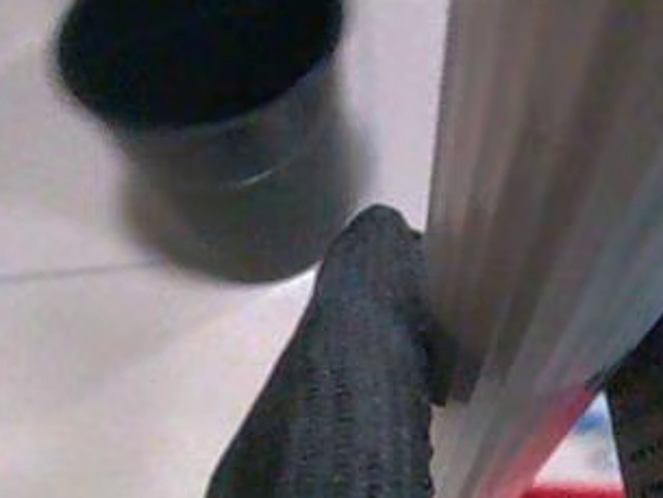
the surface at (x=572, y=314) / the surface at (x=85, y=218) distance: 91 centimeters
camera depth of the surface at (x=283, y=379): 7 centimeters
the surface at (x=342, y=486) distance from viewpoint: 6 centimeters
